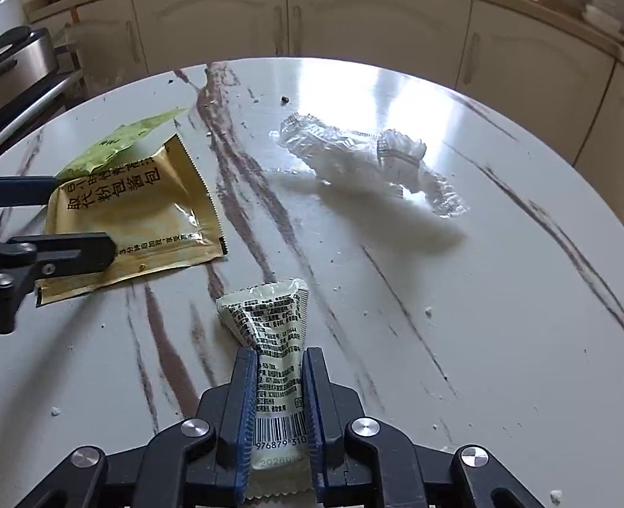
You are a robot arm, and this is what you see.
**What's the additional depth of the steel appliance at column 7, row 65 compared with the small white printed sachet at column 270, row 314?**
The gap is 36.9 cm.

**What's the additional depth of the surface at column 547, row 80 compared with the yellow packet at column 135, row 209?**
The gap is 52.5 cm.

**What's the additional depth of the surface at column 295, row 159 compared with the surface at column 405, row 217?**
The gap is 3.0 cm.

